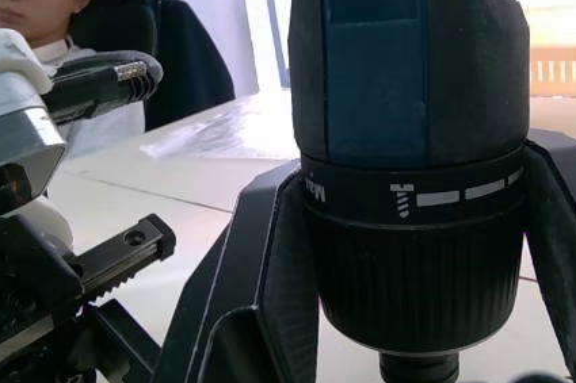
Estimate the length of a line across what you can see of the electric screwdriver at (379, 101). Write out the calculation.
Real span ≈ 3.5 cm
Edges: (293, 105), (527, 96)
Span in the image = sqrt((527 - 293)^2 + (105 - 96)^2) = 234 px
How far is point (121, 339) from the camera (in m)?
0.13
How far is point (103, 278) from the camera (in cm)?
13.4
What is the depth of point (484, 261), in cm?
8.0
